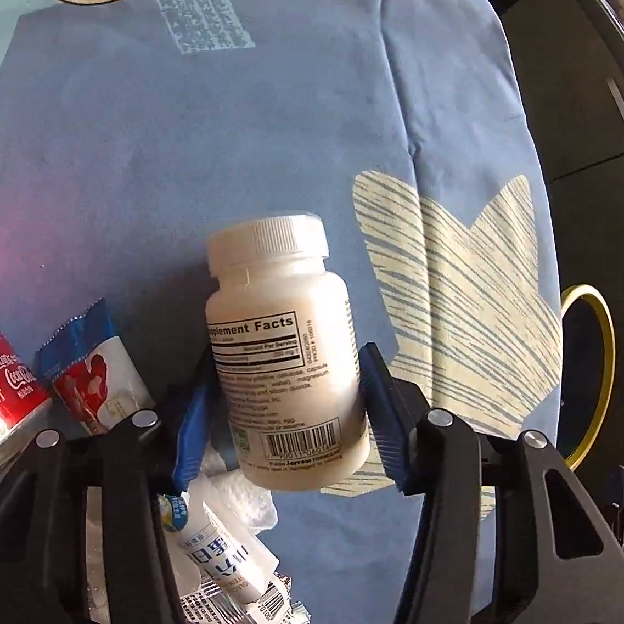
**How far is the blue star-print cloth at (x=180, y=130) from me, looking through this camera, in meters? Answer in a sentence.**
The blue star-print cloth at (x=180, y=130) appears at a camera distance of 0.133 meters.

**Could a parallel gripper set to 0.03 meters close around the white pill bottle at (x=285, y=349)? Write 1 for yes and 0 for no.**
0

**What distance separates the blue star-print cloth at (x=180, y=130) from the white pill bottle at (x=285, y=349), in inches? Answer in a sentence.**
Taking depth into account, the blue star-print cloth at (x=180, y=130) and the white pill bottle at (x=285, y=349) are 4.1 inches apart.

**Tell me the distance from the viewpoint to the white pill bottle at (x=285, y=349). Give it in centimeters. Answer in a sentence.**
The distance between the lens and the white pill bottle at (x=285, y=349) is 9.0 centimeters.

